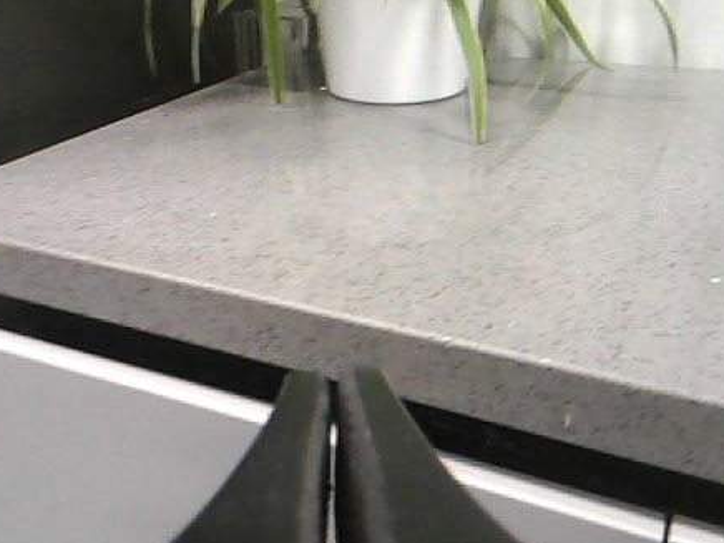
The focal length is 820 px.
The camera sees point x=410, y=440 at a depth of 97 millimetres.
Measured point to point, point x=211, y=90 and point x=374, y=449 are 767 millimetres apart.
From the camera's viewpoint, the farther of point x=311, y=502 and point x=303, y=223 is point x=303, y=223.
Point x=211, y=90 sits 818 millimetres from the camera.
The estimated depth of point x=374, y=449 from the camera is 94 millimetres.
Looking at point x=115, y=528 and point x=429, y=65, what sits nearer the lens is point x=115, y=528.
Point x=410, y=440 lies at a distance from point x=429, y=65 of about 675 millimetres.
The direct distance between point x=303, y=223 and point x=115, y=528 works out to 230 millimetres.
